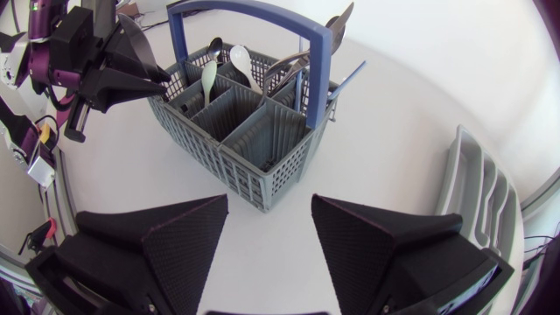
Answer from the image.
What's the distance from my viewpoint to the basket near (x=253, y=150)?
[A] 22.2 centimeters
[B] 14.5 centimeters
[A]

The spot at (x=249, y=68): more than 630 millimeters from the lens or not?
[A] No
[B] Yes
[A]

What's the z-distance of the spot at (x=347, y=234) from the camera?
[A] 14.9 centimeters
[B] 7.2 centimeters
[B]

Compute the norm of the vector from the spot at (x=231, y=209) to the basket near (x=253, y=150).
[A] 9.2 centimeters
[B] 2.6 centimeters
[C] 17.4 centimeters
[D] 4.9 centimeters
[A]

